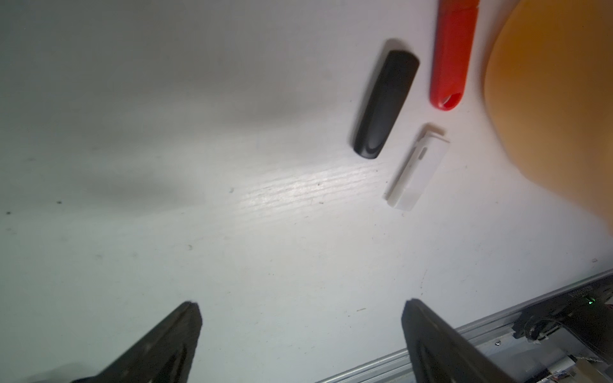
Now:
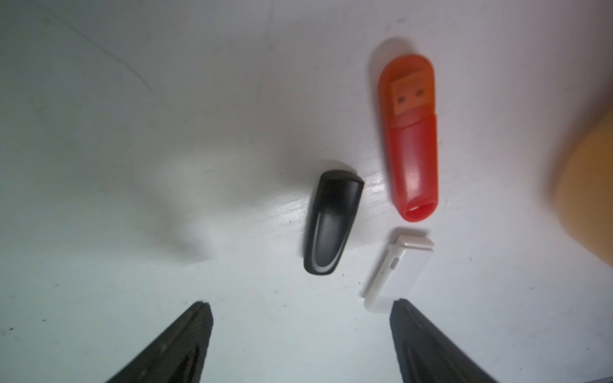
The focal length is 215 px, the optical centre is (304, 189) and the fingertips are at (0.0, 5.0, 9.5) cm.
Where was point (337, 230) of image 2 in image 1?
[393, 107]
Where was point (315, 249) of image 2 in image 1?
[371, 127]
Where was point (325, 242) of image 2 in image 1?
[381, 120]
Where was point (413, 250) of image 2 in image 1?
[438, 140]
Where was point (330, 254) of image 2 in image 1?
[381, 133]
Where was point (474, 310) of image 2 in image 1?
[460, 219]
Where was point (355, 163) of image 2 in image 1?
[414, 45]
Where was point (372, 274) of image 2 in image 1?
[399, 171]
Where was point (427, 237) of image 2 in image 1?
[444, 136]
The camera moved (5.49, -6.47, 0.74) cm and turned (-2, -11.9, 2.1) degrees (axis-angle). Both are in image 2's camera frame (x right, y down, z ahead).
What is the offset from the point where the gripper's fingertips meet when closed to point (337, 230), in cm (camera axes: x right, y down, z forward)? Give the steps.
In image 1: (393, 107)
Lens distortion: small
With the camera's turn undone = (393, 107) rotated by (2, 11.9, -2.1) degrees = (449, 83)
Shift in y = 83 - 230 = -147 px
Pixels from centre = 83 - 189 = -106 px
Depth = (focal length * move down - pixels from centre * move ahead) / shift = (215 * (-6.47) - (-106) * 0.74) / (-147) = (-1391.05 - (-78.44)) / (-147) = -1312.61 / (-147) = 8.9 cm
Right of the camera = (x - centre x) * depth / focal length = (337 - 304) * 8.9 / 215 = 1.4 cm
Down from the camera = (y - centre y) * depth / focal length = (230 - 189) * 8.9 / 215 = 1.7 cm
From the fingertips = (right, down, depth) - fingertips = (1.4, 1.7, 8.9) - (0.0, 5.0, 9.5) = (1.4, -3.3, -0.6) cm
Would closing now pinch that exact spot? no
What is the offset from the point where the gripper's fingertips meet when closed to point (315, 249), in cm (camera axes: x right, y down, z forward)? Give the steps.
In image 1: (371, 127)
Lens distortion: small
With the camera's turn undone = (371, 127) rotated by (2, 11.9, -2.1) degrees = (423, 109)
Shift in y = 109 - 249 = -140 px
Pixels from centre = 109 - 189 = -80 px
Depth = (focal length * move down - pixels from centre * move ahead) / shift = (215 * (-6.47) - (-80) * 0.74) / (-140) = (-1391.05 - (-59.2)) / (-140) = -1331.85 / (-140) = 9.5 cm
Right of the camera ~ 0.5 cm
Down from the camera ~ 2.5 cm
From the fingertips = (right, down, depth) - fingertips = (0.5, 2.5, 9.5) - (0.0, 5.0, 9.5) = (0.5, -2.5, 0.0) cm
Would closing now pinch that exact spot? no
